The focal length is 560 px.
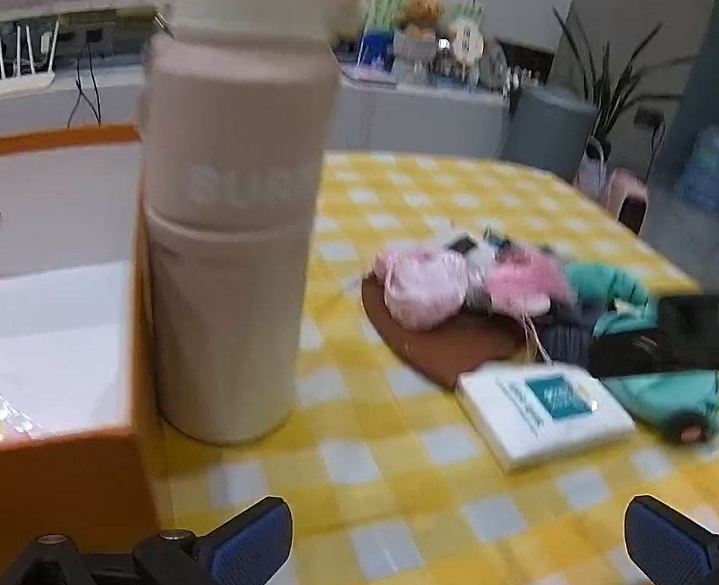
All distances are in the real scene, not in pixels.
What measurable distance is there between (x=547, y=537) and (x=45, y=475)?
0.788 ft

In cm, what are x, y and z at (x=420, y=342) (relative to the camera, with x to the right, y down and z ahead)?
(4.2, 3.4, 38.9)

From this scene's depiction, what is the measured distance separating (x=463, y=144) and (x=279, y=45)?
5.313 feet

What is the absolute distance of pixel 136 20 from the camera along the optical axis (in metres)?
1.469

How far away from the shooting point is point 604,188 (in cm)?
163.4

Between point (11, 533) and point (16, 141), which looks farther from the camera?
point (16, 141)

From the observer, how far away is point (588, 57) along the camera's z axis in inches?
74.78

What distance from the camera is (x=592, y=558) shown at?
25.5 centimetres

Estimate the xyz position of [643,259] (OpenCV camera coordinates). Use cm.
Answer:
(31.7, -4.3, 58.6)

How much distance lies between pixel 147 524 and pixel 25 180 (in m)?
0.301

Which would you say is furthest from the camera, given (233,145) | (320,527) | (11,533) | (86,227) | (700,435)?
(86,227)

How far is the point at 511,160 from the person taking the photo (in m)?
1.698

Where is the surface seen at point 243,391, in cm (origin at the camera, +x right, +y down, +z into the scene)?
(-5.9, 4.8, 27.9)

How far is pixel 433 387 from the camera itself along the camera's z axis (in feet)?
1.177

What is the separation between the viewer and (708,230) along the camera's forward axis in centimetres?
205.7

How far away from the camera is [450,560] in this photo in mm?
250

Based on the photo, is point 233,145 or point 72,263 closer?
point 233,145

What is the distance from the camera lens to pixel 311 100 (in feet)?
0.699

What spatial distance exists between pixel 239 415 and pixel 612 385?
0.818 ft

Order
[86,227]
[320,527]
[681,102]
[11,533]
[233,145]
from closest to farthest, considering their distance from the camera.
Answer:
[11,533] < [233,145] < [320,527] < [86,227] < [681,102]

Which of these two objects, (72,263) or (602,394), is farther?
(72,263)

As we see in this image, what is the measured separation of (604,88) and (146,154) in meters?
2.014

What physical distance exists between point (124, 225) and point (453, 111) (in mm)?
1423
